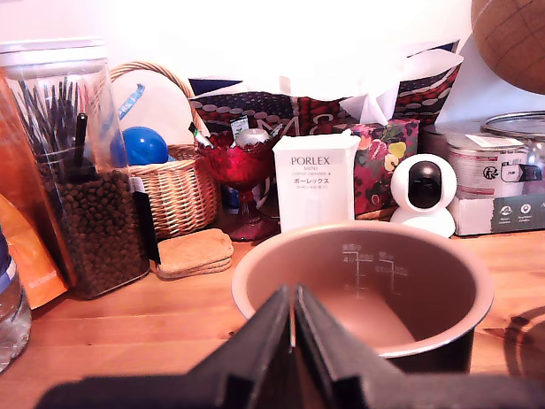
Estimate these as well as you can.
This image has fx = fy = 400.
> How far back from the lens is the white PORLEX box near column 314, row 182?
Around 46.0 cm
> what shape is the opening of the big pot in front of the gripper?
The pot's opening is round.
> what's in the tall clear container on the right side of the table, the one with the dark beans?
It's on the left, not right; dark beans.
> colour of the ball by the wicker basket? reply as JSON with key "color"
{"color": "blue"}
